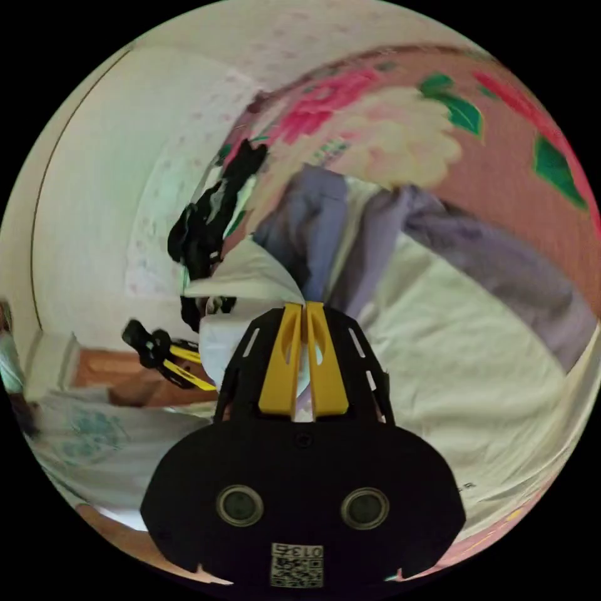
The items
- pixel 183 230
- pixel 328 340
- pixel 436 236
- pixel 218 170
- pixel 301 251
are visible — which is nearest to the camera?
pixel 328 340

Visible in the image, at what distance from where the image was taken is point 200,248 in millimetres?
611

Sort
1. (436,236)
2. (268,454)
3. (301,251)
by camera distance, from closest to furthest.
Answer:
(268,454) → (436,236) → (301,251)

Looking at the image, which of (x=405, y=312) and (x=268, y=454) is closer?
(x=268, y=454)

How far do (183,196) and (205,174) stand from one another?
12.13 inches

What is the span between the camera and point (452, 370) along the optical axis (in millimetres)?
124

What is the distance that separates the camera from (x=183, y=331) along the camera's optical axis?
226.3 cm

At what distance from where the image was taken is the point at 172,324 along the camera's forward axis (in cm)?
209.8

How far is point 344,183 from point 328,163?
17.2 cm

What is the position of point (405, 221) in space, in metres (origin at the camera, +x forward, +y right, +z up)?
(0.174, 0.125, 0.103)

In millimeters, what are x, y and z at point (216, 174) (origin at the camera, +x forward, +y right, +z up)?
(1191, -758, 1179)

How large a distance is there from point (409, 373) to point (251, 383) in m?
0.161

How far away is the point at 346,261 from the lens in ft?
0.725

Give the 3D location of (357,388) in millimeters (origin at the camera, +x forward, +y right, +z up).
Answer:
(66, 23, -34)

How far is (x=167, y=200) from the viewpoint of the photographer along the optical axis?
1226 mm

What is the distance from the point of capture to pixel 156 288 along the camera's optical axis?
170.3cm

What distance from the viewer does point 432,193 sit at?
167 millimetres

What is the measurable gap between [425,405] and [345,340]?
13.7 centimetres

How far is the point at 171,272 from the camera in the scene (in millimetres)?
1707

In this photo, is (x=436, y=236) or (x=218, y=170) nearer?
(x=436, y=236)

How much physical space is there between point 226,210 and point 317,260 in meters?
0.582

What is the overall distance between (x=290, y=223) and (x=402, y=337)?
8.66 inches
